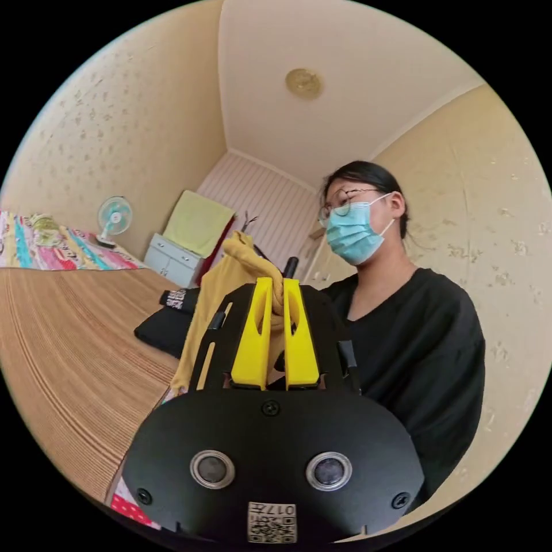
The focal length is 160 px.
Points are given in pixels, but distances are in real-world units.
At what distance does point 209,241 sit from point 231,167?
1898 mm

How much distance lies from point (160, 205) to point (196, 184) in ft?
3.520

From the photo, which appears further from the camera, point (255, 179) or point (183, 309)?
point (255, 179)

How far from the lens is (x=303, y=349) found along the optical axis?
7.3 centimetres

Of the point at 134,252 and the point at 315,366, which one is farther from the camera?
the point at 134,252

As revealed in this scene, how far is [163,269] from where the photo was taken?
8.031ft

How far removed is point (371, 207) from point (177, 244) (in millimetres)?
3184

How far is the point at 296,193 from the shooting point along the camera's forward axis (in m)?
3.449

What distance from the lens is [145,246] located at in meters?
2.246

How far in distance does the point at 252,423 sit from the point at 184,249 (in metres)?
3.053

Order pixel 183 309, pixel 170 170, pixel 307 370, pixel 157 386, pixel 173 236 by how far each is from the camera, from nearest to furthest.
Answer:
pixel 307 370, pixel 157 386, pixel 183 309, pixel 170 170, pixel 173 236

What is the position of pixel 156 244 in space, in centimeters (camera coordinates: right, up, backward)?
(-220.5, 69.3, -237.3)

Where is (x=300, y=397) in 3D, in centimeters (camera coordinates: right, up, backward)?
(0.8, -4.1, -4.9)

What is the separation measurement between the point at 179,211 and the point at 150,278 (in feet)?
6.541

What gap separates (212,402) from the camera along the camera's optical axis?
0.046m

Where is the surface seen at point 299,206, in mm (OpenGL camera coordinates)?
(475, 1764, -3511)

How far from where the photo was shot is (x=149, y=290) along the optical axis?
41.00 inches

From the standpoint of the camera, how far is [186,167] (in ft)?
7.196

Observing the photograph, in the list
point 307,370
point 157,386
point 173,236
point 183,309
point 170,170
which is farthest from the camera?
point 173,236

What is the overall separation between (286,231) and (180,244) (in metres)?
2.237

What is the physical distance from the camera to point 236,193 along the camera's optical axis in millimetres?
3169

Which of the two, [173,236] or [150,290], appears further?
[173,236]

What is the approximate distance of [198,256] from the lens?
2.586 m
